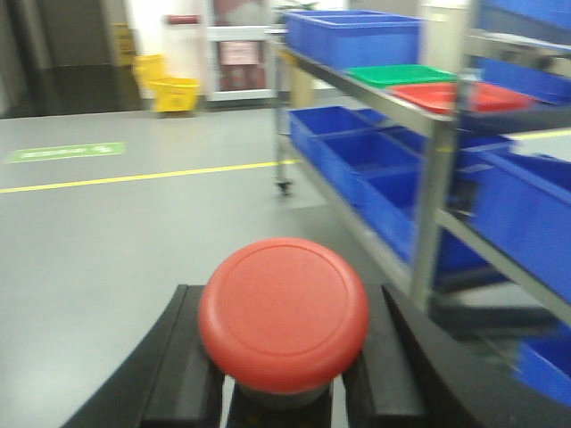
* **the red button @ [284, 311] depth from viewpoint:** 9.3 cm
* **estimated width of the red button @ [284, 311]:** 3.6 cm
